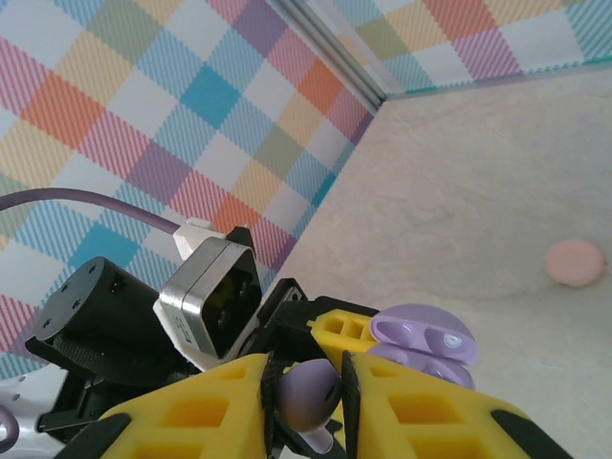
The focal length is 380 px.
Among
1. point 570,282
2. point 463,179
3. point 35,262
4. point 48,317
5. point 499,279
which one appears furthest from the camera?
point 35,262

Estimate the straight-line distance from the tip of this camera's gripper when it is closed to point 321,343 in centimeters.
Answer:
10.6

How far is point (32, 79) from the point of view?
576 mm

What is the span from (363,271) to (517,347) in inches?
10.18

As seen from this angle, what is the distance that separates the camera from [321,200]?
0.875 meters

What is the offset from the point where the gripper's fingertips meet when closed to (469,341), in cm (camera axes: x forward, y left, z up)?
(5.9, -6.7, -1.0)

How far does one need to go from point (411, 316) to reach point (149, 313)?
0.518 feet

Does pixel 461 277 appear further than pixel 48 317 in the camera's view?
Yes

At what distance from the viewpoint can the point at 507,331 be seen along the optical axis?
39.5 cm

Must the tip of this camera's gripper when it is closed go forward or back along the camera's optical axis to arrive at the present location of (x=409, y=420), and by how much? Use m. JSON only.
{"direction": "back", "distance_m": 0.024}

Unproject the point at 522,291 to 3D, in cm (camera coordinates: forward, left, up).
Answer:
(40.4, -24.0, -6.5)

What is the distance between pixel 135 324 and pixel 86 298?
3.2cm

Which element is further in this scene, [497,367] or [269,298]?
[497,367]

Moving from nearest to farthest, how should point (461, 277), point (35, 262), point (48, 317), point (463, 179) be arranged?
point (48, 317) → point (461, 277) → point (463, 179) → point (35, 262)

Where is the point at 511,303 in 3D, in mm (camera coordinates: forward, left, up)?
(407, -229, -79)

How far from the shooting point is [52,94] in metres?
0.591

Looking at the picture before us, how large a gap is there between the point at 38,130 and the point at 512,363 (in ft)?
2.385

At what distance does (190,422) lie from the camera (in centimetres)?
7.0

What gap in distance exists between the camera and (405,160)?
66.9 centimetres

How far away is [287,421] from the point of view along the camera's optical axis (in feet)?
0.280

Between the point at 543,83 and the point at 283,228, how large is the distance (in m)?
0.535

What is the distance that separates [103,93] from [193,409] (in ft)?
2.259

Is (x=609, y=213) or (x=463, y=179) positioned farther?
(x=463, y=179)

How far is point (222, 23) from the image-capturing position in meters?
0.696

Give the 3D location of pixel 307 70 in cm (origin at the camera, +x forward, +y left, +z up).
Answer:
(79.9, -1.3, 34.2)

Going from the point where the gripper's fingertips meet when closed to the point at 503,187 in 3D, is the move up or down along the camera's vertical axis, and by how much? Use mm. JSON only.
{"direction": "up", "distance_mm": 91}

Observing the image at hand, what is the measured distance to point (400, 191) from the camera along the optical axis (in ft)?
2.081
